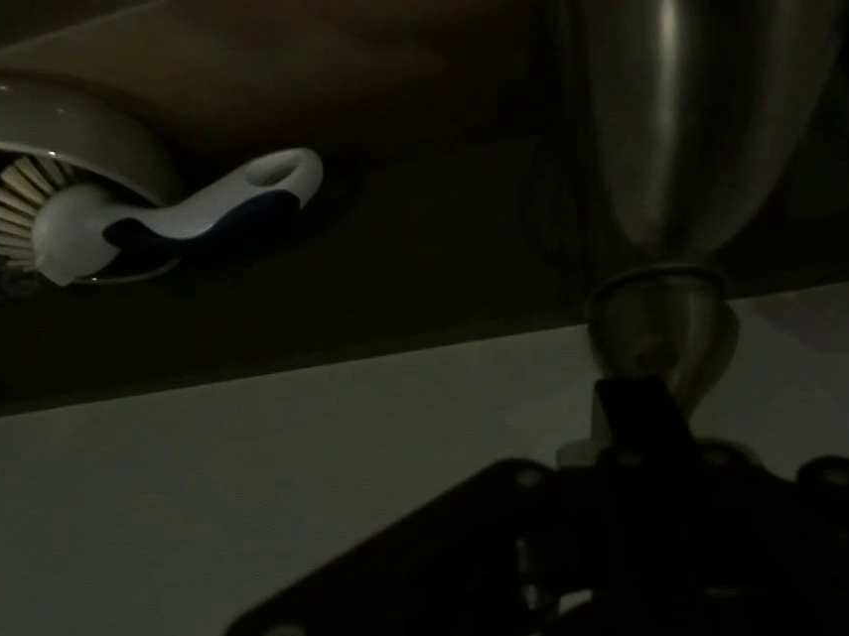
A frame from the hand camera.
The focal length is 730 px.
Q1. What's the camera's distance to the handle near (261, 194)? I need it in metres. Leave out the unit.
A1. 0.342

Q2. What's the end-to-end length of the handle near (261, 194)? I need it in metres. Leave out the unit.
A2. 0.108

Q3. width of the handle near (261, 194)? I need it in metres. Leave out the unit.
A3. 0.026

